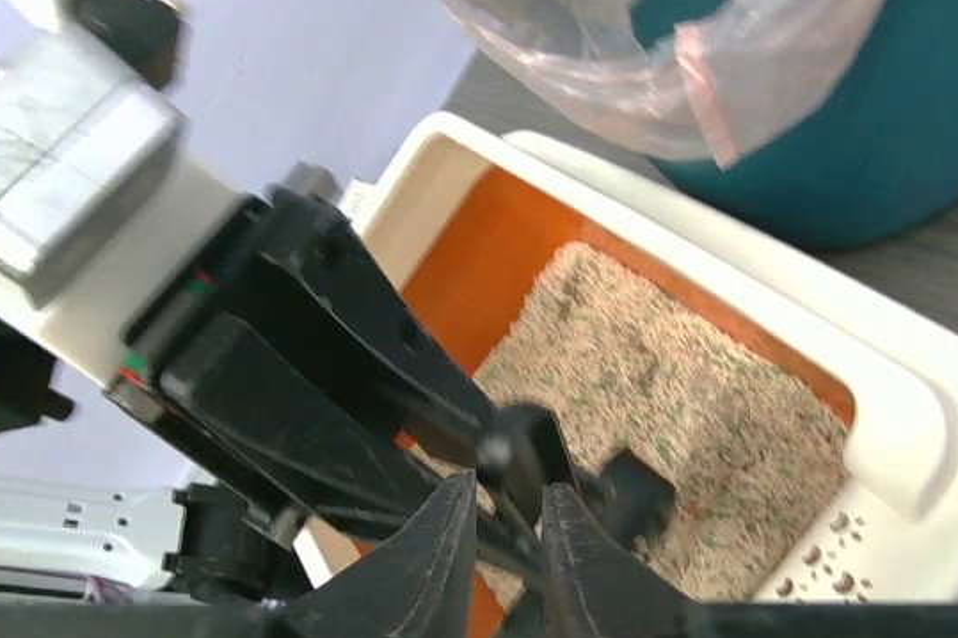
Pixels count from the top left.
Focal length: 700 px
the litter box at (471, 210) fingertip range:
351 mm.
